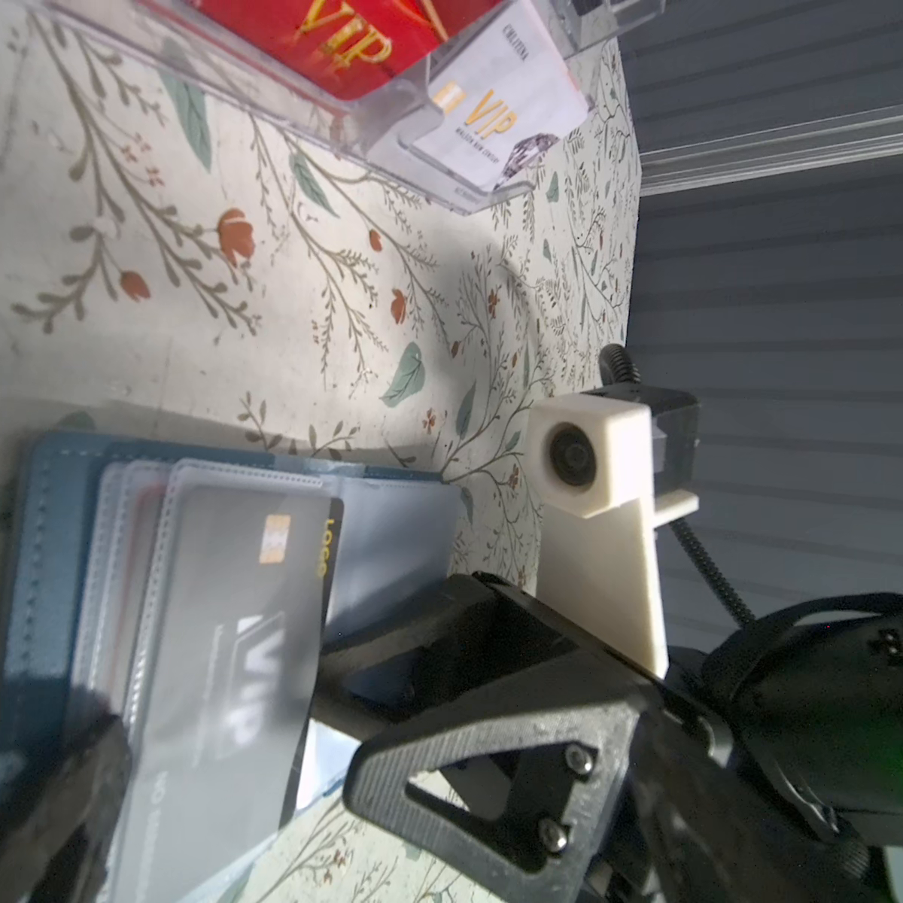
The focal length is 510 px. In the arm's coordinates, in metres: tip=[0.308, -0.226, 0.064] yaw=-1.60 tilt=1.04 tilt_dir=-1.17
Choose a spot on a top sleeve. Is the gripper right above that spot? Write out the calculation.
Top sleeve: at (162, 626)
Where the gripper would land: (221, 681)
Offset right in the picture ~ -0.015 m
Offset up in the picture ~ 0.018 m
Picture right, in the arm's axes = (cos(yaw), sin(yaw)) = (cos(-1.60), sin(-1.60)) = (-0.029, -1.000)
Picture up, in the arm's axes = (-sin(yaw), cos(yaw)) = (1.000, -0.029)
Move = offset right * picture right + offset up * picture up = -0.015 * (-0.029, -1.000) + 0.018 * (1.000, -0.029) = (0.018, 0.014) m
New position = tip + move = (0.308, -0.226) + (0.018, 0.014) = (0.326, -0.212) m
Distance to move = sqrt(0.018**2 + 0.014**2) = 0.023 m
Lined up (within 0.02 m)? 0.023 >= 0.02, so no
